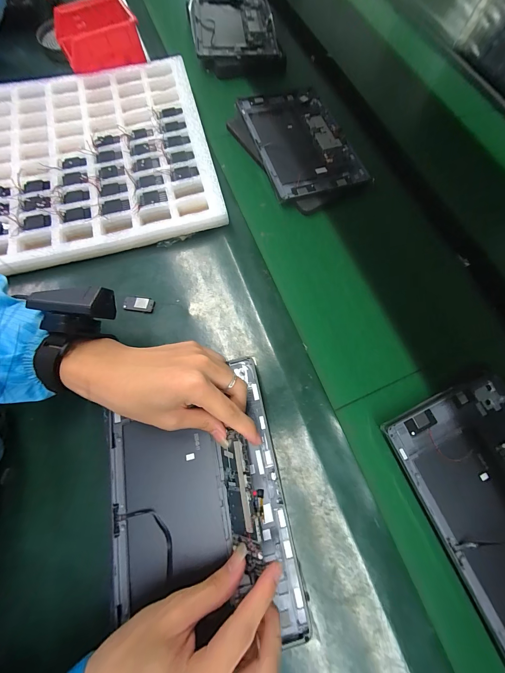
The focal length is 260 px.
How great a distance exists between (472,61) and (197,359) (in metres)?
0.994

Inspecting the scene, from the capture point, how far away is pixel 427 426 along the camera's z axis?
30.0 centimetres

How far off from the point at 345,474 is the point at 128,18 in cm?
88.6

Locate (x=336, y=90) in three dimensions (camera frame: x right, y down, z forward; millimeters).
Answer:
(246, -720, 673)

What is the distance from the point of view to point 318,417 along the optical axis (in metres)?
0.318

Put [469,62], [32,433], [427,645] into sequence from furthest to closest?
[469,62], [32,433], [427,645]

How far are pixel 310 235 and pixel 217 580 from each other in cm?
42.4

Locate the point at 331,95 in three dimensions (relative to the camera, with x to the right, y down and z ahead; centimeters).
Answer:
(23.2, -70.4, 67.3)

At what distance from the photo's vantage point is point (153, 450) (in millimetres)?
301

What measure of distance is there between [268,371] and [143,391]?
15.2 centimetres

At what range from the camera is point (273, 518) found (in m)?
0.279

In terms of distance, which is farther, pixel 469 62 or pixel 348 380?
pixel 469 62

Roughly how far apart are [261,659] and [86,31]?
38.00 inches

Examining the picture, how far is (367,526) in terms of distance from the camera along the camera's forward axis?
29.2 cm

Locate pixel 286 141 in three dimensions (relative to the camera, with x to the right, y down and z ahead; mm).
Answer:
(68, -380, 462)

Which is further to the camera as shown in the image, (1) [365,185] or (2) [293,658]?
(1) [365,185]

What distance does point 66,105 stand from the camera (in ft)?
1.500

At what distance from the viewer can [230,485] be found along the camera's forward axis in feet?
0.913

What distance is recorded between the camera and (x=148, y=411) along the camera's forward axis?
9.55 inches

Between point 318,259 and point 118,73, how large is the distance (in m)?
0.550

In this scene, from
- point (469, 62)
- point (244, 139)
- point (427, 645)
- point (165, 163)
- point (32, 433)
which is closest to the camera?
point (427, 645)

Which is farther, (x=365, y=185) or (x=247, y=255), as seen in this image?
(x=365, y=185)

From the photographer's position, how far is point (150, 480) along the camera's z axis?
295mm
